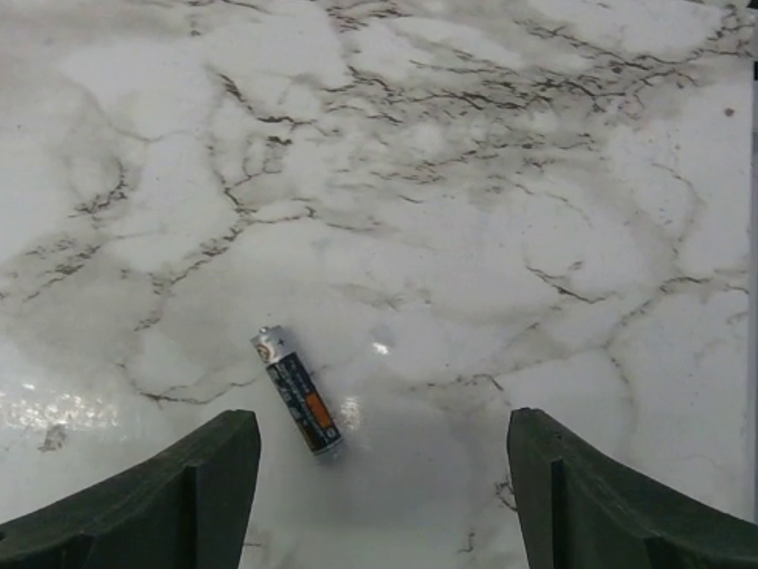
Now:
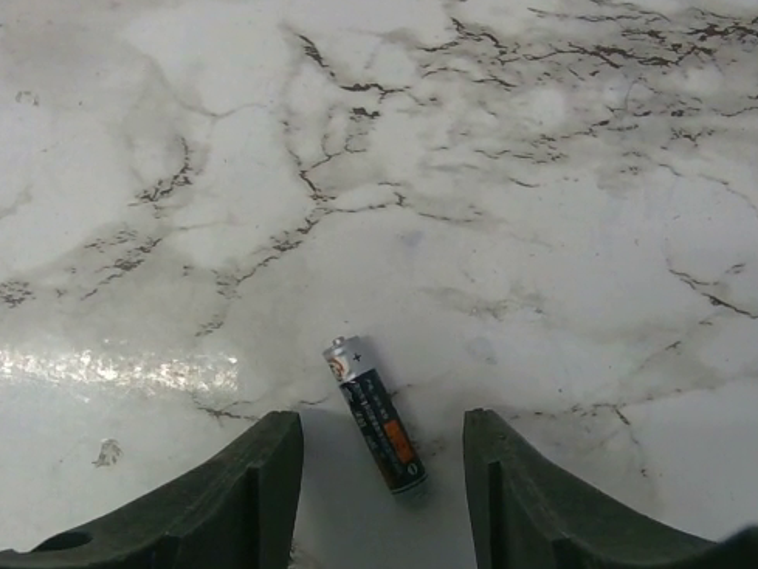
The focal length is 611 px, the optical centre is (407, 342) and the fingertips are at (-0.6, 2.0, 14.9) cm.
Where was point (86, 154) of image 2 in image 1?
[25, 171]
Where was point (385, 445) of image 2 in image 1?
[307, 414]
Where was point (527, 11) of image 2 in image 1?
[409, 63]
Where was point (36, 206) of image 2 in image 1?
out of view
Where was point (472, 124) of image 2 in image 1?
[368, 152]
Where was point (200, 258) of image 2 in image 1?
[137, 262]
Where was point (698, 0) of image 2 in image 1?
[538, 60]
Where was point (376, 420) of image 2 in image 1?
[299, 394]
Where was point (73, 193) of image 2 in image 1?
[14, 205]
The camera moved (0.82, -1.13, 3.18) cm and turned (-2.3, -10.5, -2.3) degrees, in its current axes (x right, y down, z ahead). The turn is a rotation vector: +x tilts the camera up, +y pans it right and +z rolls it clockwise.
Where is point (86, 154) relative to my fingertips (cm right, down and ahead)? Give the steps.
Match in image 1: (25, 171)
Lens distortion: small
Corrected for the turn = (25, 171) rotated by (2.3, 10.5, 2.3) degrees = (170, 149)
Disparity in x = 170 - 86 = 84 px
Pixels from centre = 170 - 407 = -237 px
Depth = (focal length * move right - pixels from centre * move ahead) / disparity = (611 * 0.82 - (-237) * 3.18) / 84 = (501.02 - (-753.66)) / 84 = 1254.68 / 84 = 14.9 cm
Right of the camera = (x - centre x) * depth / focal length = (86 - 407) * 14.9 / 611 = -7.8 cm
Down from the camera = (y - centre y) * depth / focal length = (154 - 342) * 14.9 / 611 = -4.6 cm
From the fingertips = (right, down, depth) - fingertips = (-7.8, -4.6, 14.9) - (-0.6, 2.0, 14.9) = (-7.2, -6.6, 0.0) cm
If I closed now, would that point be between the fingertips? no
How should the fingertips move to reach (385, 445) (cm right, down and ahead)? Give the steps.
Match in image 1: (307, 414)
Lens distortion: small
Corrected for the turn = (307, 414) rotated by (2.3, 10.5, 2.3) degrees = (418, 387)
Disparity in y = 387 - 445 = -58 px
Pixels from centre = 387 - 342 = 45 px
Depth = (focal length * move down - pixels from centre * move ahead) / disparity = (611 * (-1.13) - 45 * 3.18) / (-58) = (-690.43 - 143.1) / (-58) = -833.53 / (-58) = 14.4 cm
Right of the camera = (x - centre x) * depth / focal length = (385 - 407) * 14.4 / 611 = -0.5 cm
Down from the camera = (y - centre y) * depth / focal length = (445 - 342) * 14.4 / 611 = 2.4 cm
From the fingertips = (right, down, depth) - fingertips = (-0.5, 2.4, 14.4) - (-0.6, 2.0, 14.9) = (0.1, 0.4, -0.5) cm
If I closed now, would that point be between the fingertips? yes
